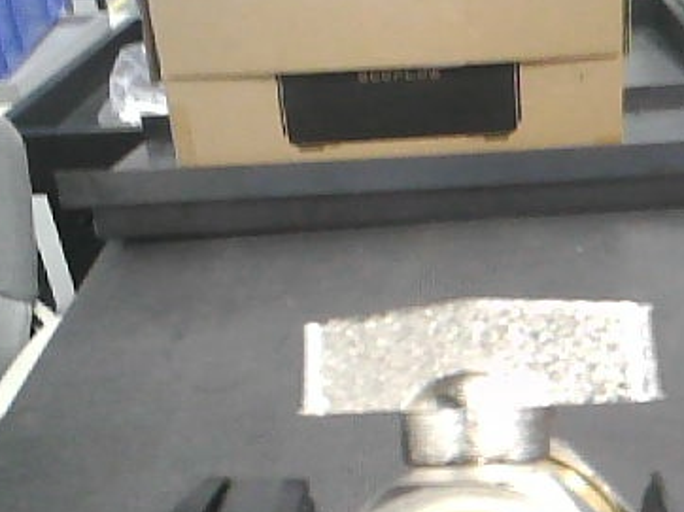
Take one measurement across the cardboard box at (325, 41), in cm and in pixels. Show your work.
Real span ≈ 46.1 cm
Endpoints: (159, 51), (627, 25)
Span in pixels = √((627 - 159)² + (51 - 25)²) = 469 px
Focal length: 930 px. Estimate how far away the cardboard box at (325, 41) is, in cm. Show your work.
Depth = focal length · real span / span in pixels = 930 · 46.1 / 469 = 91.4 cm
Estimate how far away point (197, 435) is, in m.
0.71
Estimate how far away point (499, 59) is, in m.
0.95
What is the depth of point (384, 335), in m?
0.74
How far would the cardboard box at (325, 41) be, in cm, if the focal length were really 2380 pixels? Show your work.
Depth = focal length · real span / span in pixels = 2380 · 46.1 / 469 = 233.9 cm
